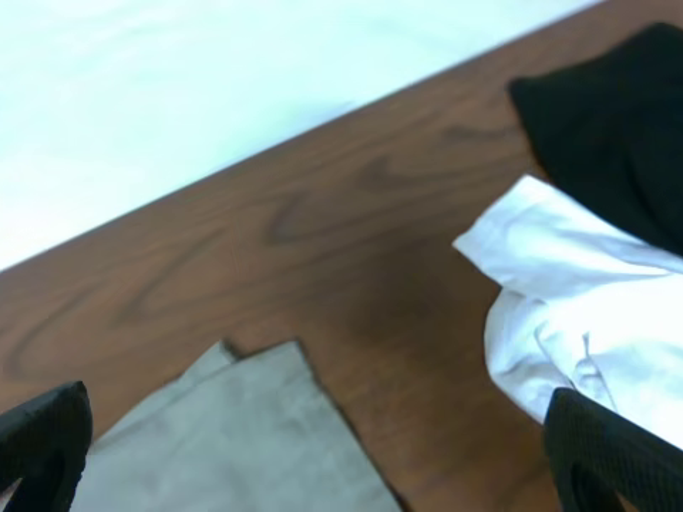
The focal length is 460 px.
Right now, the black garment at pixel x=649, y=120 is 34.5 centimeters from the gripper tips.
To line up with the white garment at pixel x=601, y=326, the gripper must shift right.
The approach-axis offset between the TCP and the white garment at pixel x=601, y=326 is 14.5 centimeters.
